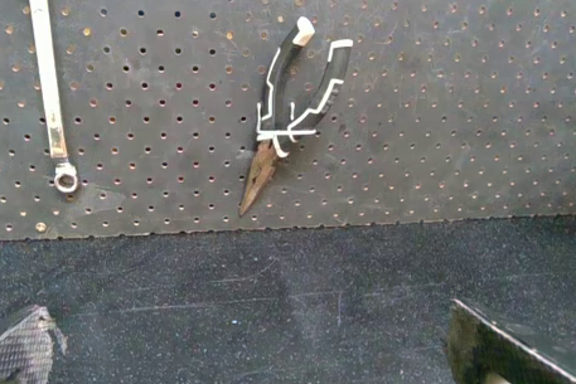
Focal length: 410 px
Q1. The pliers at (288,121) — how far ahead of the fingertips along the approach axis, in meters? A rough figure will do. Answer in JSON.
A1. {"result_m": 0.26}

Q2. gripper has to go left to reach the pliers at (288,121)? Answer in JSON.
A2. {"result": false}

